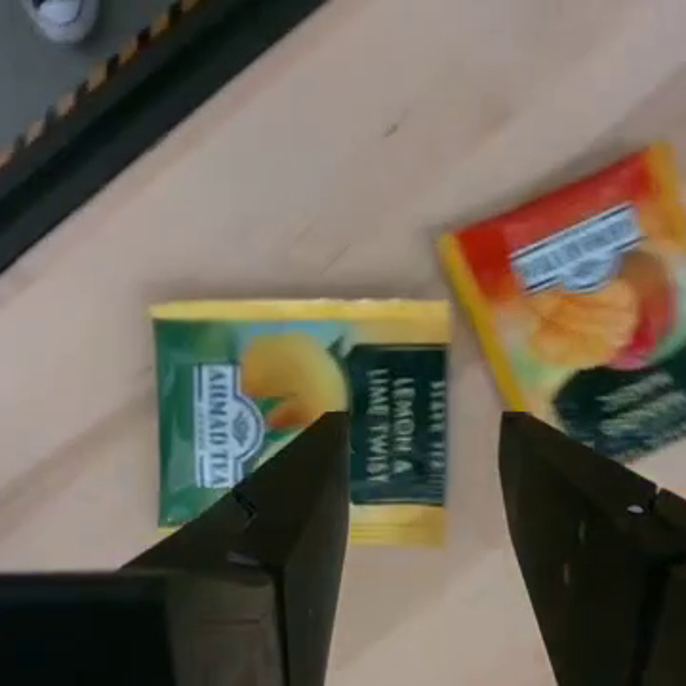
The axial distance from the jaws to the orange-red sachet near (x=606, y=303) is 5.9 cm.
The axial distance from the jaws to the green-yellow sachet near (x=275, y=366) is 4.9 cm.
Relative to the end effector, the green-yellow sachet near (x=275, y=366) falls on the left.
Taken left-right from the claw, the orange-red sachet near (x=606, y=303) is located 4.9 cm to the right.
